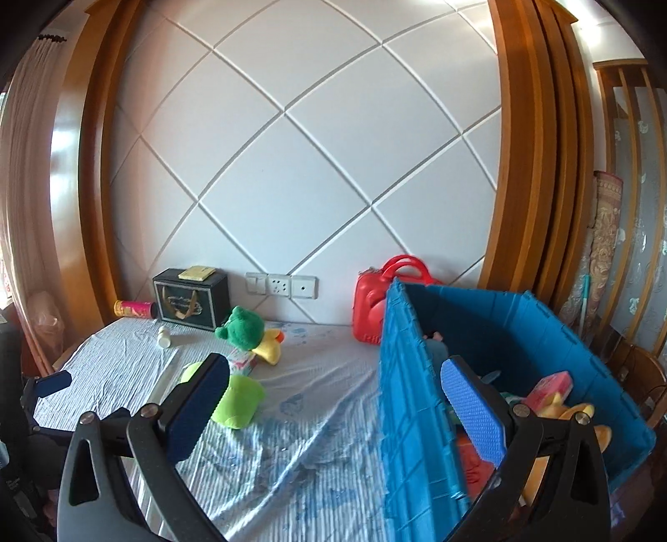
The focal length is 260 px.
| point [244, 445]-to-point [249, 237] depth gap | 38.5 cm |
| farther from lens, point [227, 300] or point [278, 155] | point [227, 300] |
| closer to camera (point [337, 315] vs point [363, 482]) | point [363, 482] |
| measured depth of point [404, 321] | 43.2 cm |
